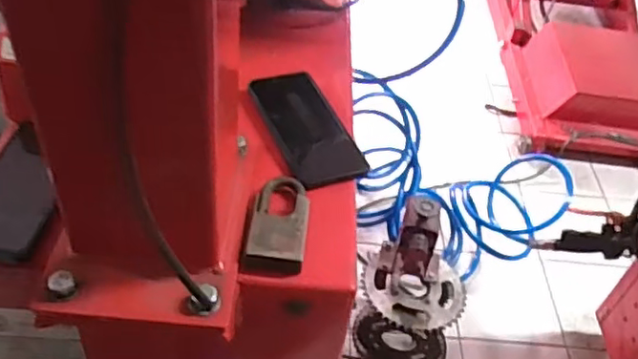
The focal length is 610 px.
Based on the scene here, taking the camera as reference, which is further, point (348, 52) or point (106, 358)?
point (106, 358)

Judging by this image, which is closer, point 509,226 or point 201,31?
point 201,31

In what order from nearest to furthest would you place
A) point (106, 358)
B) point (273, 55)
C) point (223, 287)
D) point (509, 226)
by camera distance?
point (223, 287) < point (273, 55) < point (106, 358) < point (509, 226)

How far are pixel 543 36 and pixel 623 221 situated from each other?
0.865 m

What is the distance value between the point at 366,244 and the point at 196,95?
33.87 inches

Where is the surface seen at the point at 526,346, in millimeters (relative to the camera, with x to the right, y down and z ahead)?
(370, 297, 1085)

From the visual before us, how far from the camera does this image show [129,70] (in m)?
0.325

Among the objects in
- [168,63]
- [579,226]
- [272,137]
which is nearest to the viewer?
[168,63]

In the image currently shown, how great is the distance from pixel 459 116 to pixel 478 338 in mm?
698

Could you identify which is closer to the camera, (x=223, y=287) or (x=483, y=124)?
(x=223, y=287)

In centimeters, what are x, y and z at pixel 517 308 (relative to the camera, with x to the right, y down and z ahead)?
(37.3, 24.3, 114.7)

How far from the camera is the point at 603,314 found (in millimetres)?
1030

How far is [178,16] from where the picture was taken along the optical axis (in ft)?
1.065

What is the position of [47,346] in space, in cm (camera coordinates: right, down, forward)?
(-26.2, 16.1, 58.9)

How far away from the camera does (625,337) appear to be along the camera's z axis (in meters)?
0.969

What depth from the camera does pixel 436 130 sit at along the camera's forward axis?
1600mm

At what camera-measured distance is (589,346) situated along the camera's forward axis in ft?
3.552

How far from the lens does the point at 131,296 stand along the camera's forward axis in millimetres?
476

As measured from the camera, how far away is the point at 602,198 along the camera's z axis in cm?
138.9

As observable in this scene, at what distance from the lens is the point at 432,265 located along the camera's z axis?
1002 mm

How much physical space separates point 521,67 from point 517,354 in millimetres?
809

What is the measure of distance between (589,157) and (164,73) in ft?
4.123

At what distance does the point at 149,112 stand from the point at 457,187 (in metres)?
0.880
